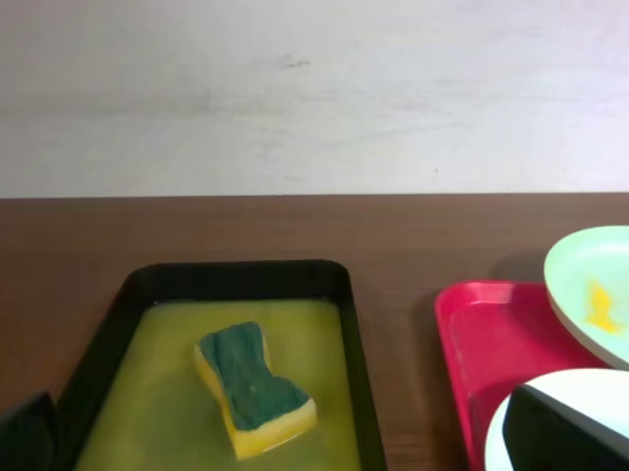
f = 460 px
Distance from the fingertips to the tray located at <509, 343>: 313 mm.
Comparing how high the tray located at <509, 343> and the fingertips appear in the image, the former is higher.
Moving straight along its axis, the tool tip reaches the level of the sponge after 130 mm.
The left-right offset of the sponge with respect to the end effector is 8 mm to the left.
